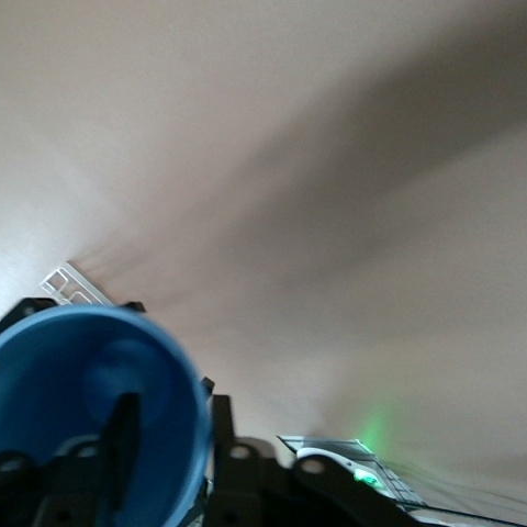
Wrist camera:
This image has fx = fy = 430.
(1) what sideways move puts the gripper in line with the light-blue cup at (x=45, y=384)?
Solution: Left 59 mm
